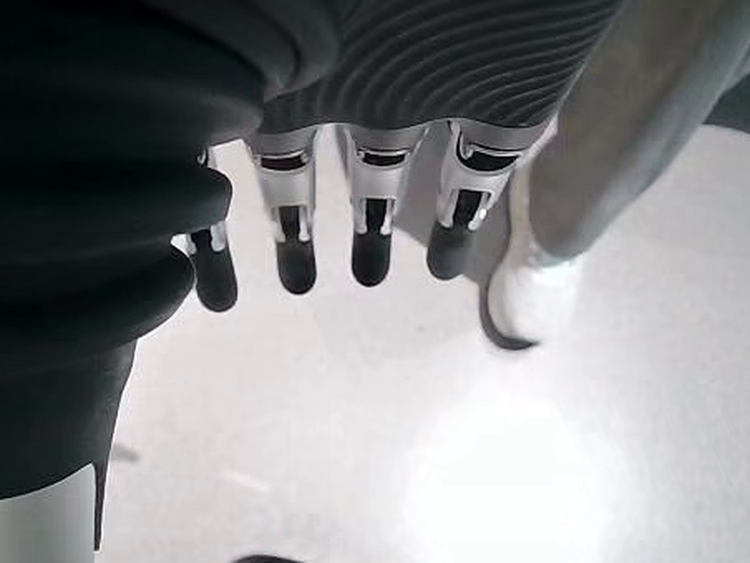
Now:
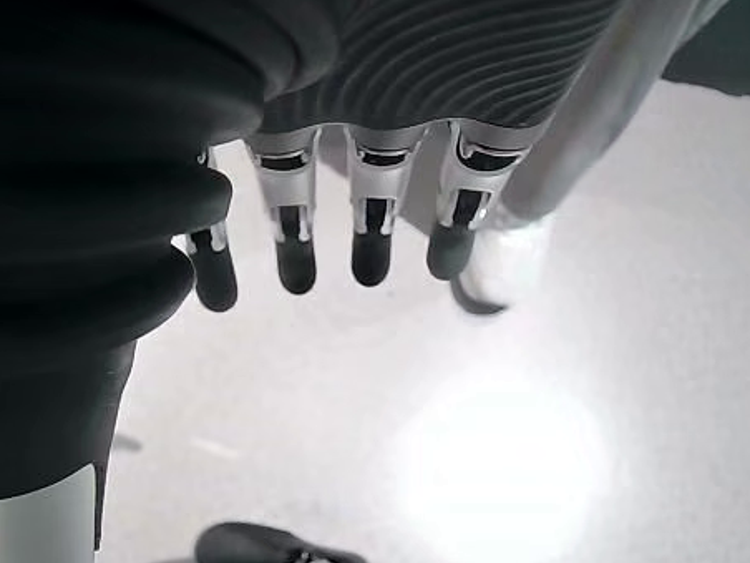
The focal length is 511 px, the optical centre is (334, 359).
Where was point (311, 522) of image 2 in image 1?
[337, 557]
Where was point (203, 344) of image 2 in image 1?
[234, 374]
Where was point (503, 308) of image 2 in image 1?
[533, 344]
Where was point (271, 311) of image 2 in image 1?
[302, 342]
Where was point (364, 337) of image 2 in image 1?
[394, 371]
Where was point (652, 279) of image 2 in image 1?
[685, 319]
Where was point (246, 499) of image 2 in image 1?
[273, 531]
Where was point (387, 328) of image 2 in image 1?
[417, 361]
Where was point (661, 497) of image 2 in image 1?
[696, 542]
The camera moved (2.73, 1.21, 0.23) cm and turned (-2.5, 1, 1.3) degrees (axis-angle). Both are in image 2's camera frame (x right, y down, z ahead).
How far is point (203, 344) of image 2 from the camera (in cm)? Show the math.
In image 1: (234, 374)
Lens distortion: small
Corrected for the turn = (234, 374) rotated by (2.5, -1, -1.3) degrees = (225, 354)
Disparity in x = 225 - 203 = 22 px
Pixels from centre = 225 - 334 = -109 px
Depth = (focal length * move right - pixels from centre * move ahead) / disparity = (511 * 2.73 - (-109) * 0.23) / 22 = (1395.03 - (-25.07)) / 22 = 1420.1 / 22 = 64.5 cm
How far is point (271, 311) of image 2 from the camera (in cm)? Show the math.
In image 1: (302, 342)
Lens distortion: small
Corrected for the turn = (302, 342) rotated by (2.5, -1, -1.3) degrees = (292, 320)
Disparity in x = 292 - 271 = 21 px
Pixels from centre = 292 - 334 = -42 px
Depth = (focal length * move right - pixels from centre * move ahead) / disparity = (511 * 2.73 - (-42) * 0.23) / 21 = (1395.03 - (-9.66)) / 21 = 1404.69 / 21 = 66.9 cm
